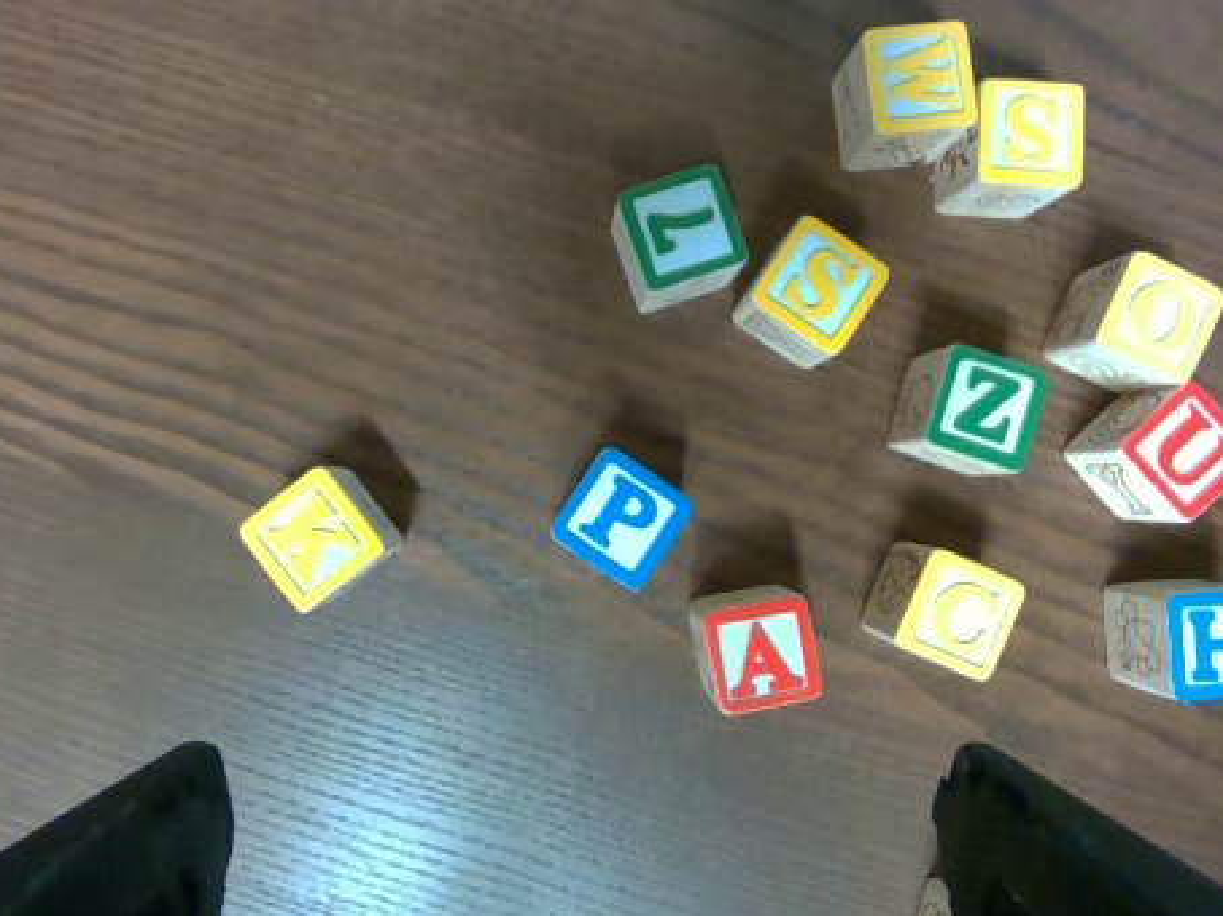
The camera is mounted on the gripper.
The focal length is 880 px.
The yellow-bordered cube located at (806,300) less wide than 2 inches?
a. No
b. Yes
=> b
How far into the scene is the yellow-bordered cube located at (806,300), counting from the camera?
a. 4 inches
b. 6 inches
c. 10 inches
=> c
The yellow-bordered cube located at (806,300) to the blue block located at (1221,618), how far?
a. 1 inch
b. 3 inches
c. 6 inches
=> c
